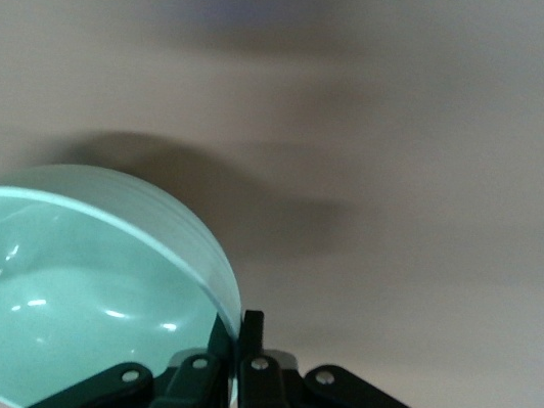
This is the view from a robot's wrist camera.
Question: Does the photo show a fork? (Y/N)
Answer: N.

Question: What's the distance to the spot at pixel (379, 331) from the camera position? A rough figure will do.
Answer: The depth of the spot at pixel (379, 331) is 23 cm.

